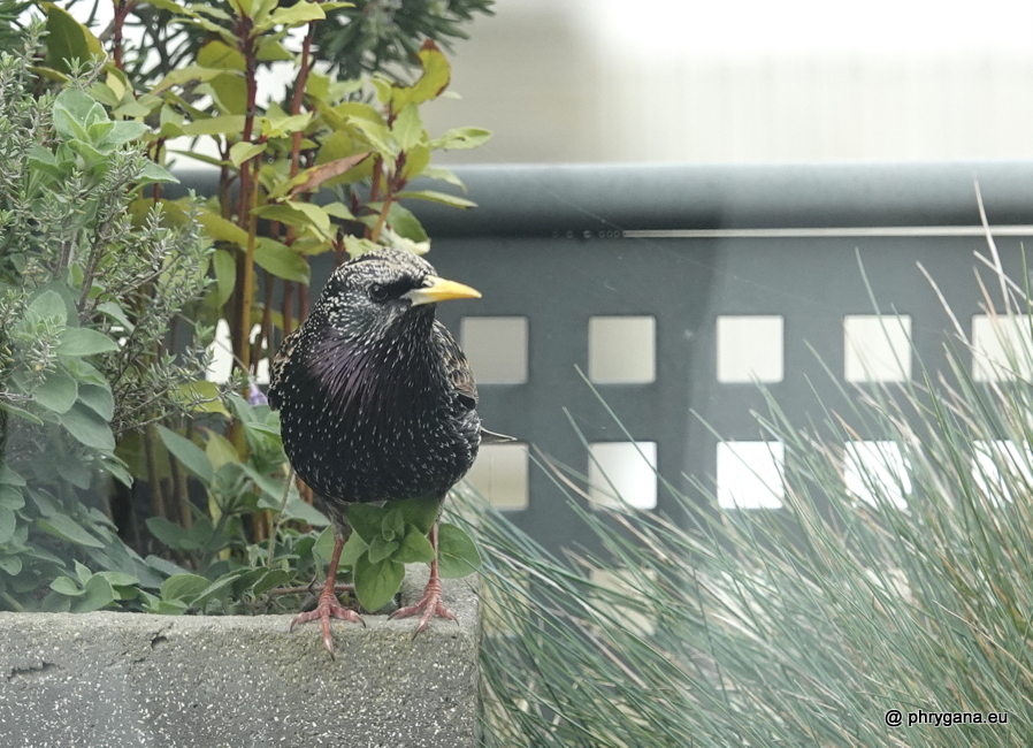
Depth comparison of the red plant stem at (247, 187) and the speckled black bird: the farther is the red plant stem.
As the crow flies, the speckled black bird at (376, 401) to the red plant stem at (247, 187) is 20.8 cm.
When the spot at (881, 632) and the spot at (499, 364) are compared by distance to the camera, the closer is the spot at (881, 632).
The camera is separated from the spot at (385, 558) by 59.9 cm.
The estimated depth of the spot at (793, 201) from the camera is 75.5 cm.
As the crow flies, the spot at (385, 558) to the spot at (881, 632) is 20.3 cm.
